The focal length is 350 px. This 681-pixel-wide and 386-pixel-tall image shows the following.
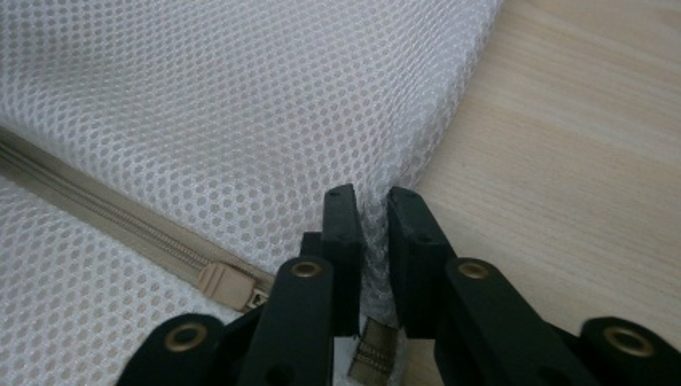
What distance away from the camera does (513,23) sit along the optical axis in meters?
0.14

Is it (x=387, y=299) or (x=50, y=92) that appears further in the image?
(x=50, y=92)

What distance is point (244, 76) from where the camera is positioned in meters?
0.13

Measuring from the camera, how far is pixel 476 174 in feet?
0.39

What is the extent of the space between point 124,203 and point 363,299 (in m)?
0.07

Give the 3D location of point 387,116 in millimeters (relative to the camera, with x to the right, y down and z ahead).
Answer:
(15, -24, 112)

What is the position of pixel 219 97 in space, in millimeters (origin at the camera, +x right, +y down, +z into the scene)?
(-45, -35, 130)

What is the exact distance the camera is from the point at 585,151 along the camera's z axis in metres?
0.12

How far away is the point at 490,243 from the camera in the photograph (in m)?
0.11

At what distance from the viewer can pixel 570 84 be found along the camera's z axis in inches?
5.09

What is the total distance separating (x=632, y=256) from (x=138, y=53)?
19.4 centimetres

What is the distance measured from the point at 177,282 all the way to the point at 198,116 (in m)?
0.06

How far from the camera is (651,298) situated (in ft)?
0.34

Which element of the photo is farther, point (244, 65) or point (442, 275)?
point (244, 65)

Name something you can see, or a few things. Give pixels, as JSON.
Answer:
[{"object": "mesh bag", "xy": [241, 103]}]

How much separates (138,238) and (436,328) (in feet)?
0.27

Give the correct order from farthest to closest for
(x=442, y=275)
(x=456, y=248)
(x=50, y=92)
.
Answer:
(x=50, y=92), (x=456, y=248), (x=442, y=275)

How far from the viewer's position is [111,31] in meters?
0.14
